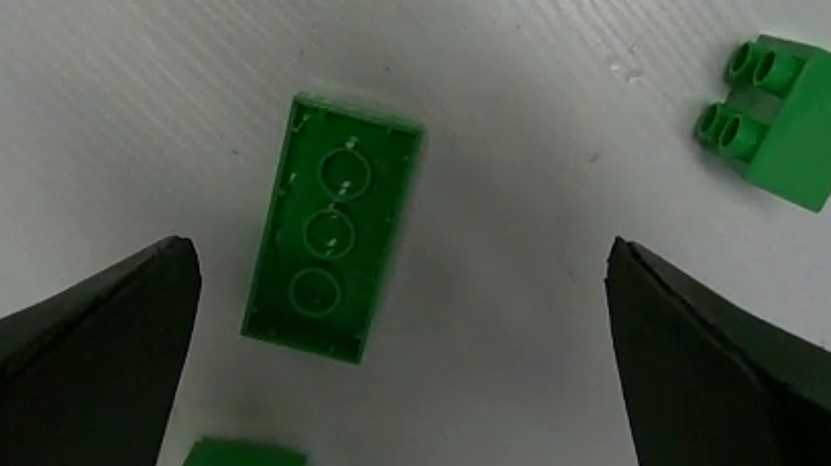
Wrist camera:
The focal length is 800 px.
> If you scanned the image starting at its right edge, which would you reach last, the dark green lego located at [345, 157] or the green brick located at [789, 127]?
the dark green lego
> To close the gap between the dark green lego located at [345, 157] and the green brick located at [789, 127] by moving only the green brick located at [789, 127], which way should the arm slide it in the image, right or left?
left
